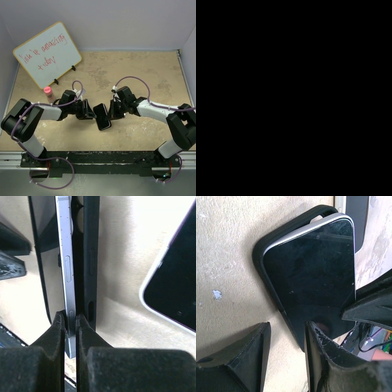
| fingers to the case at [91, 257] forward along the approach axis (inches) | 0.3 |
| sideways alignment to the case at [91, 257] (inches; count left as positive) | -0.5 |
